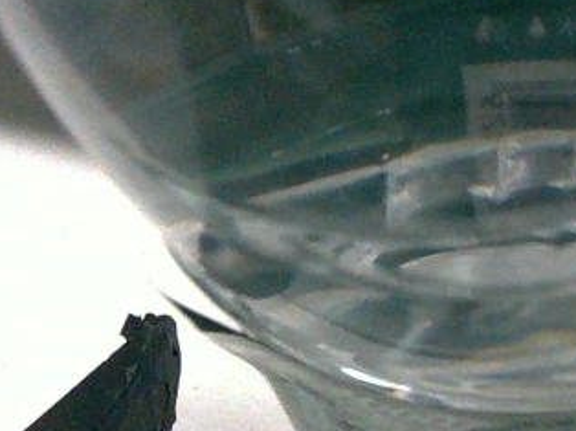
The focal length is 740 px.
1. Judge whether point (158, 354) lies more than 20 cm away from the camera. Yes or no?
No.
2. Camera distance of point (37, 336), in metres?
That's 0.215 m.
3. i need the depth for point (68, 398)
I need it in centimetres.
Estimated at 8.8 cm.
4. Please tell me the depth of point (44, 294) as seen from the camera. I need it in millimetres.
Roughly 222 mm.
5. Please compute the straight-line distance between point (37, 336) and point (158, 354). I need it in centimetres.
About 12.8 cm.
